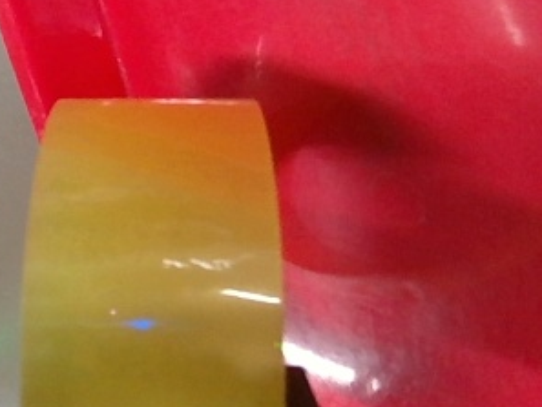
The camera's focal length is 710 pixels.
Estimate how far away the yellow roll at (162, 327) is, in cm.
12.7
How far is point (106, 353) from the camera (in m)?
0.126
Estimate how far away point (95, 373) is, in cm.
12.6
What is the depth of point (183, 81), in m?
0.230
